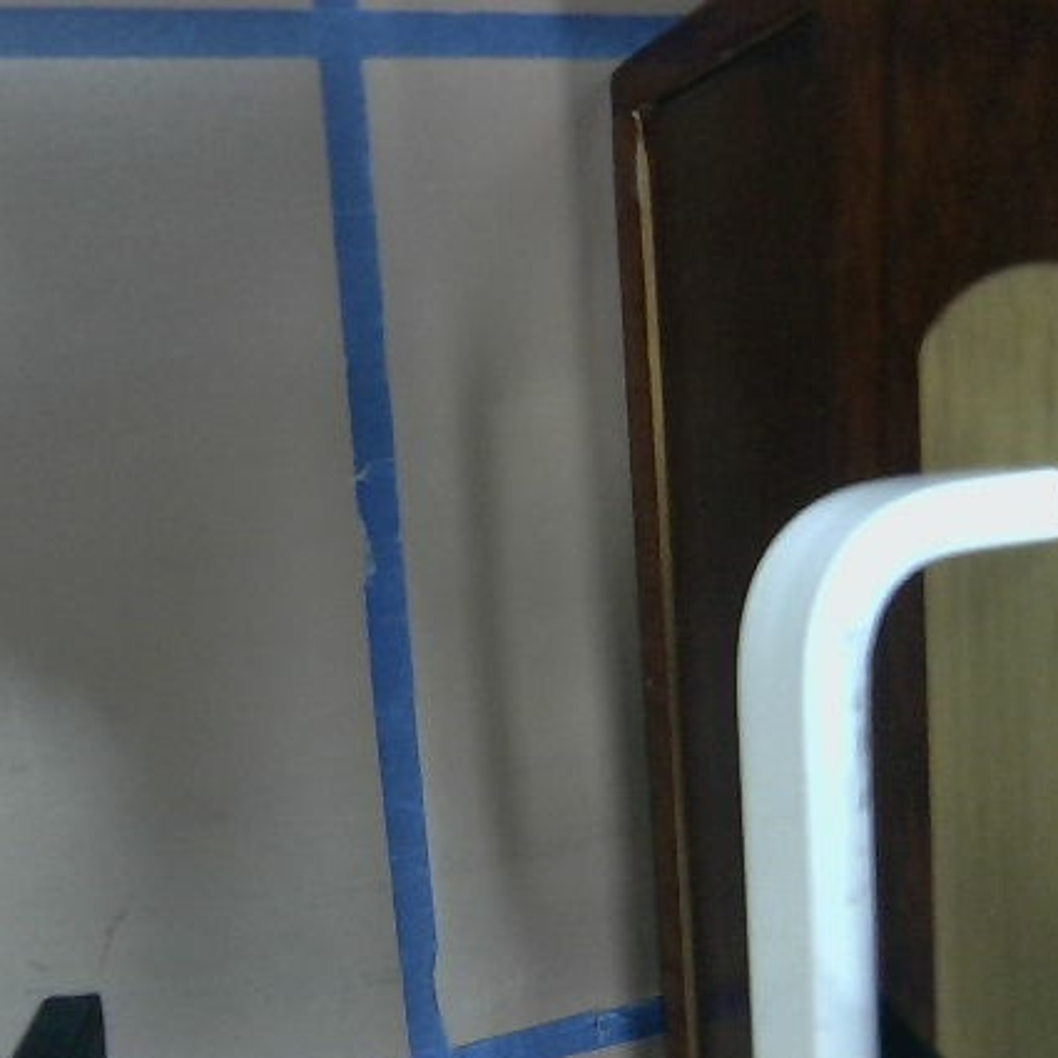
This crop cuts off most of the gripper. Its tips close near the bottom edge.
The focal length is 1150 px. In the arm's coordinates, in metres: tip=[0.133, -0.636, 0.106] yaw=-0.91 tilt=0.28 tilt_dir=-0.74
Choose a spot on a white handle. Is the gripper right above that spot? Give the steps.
White handle: pixel (830, 825)
Spot straight below the gripper: (287, 823)
Error right in the picture: about 0.036 m
Error up in the picture: about 0.032 m
Picture right, in the arm's axes = (cos(yaw), sin(yaw)) = (cos(-0.91), sin(-0.91)) = (0.614, -0.790)
Picture up, in the arm's axes = (-sin(yaw), cos(yaw)) = (0.790, 0.614)
Move = error right * picture right + error up * picture up = 0.036 * (0.614, -0.790) + 0.032 * (0.790, 0.614) = (0.047, -0.009) m
Target = tip + move = (0.133, -0.636) + (0.047, -0.009) = (0.180, -0.645) m
Distance to move = sqrt(0.047^2 + (-0.009)^2) = 0.048 m
Lined up (within 0.02 m)? 0.048 >= 0.02, so no
